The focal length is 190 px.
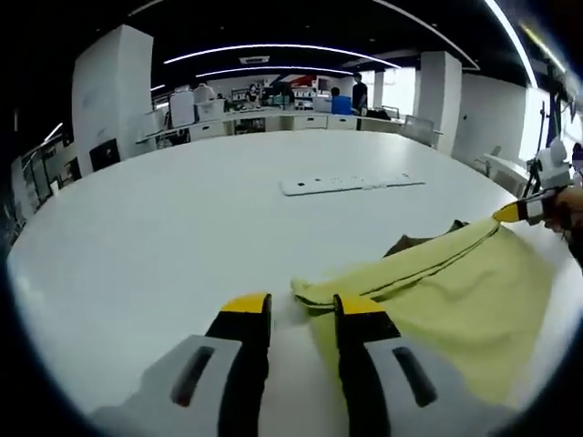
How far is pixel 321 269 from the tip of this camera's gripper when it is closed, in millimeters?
52

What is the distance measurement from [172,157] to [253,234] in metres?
0.553

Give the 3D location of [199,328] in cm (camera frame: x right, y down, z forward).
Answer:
(-7.6, 8.7, 11.3)

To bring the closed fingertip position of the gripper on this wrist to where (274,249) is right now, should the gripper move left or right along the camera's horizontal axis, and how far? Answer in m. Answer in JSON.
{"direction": "left", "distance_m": 0.024}

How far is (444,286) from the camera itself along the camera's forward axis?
0.129 m

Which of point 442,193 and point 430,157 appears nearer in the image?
point 442,193

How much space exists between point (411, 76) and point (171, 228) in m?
5.850

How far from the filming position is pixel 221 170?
15.48 inches

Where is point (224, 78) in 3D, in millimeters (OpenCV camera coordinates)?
(-2420, -4332, 4663)

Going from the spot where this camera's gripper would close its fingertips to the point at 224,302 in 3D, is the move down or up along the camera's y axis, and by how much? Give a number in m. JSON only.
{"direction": "down", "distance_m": 0.022}

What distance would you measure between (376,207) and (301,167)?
0.631ft

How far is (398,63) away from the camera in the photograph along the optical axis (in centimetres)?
360.7

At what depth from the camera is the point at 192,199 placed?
28.8cm

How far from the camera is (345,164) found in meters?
0.412

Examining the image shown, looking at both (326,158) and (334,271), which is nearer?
(334,271)

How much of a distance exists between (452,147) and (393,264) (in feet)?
15.425

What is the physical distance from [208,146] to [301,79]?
6019 millimetres

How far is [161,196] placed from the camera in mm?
306

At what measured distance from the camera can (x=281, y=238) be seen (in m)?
0.208

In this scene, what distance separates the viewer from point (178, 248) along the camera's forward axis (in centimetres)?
18.7

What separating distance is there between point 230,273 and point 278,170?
26.0 cm

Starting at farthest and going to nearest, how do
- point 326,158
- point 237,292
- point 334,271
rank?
point 326,158
point 334,271
point 237,292

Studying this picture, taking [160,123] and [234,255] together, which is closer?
[234,255]

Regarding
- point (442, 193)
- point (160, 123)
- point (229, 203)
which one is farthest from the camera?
point (160, 123)

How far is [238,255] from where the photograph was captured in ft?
0.607

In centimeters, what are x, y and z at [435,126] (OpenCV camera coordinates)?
(277.1, -180.8, 290.3)

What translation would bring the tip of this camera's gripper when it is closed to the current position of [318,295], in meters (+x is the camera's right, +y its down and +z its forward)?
(0.015, 0.007, 0.004)
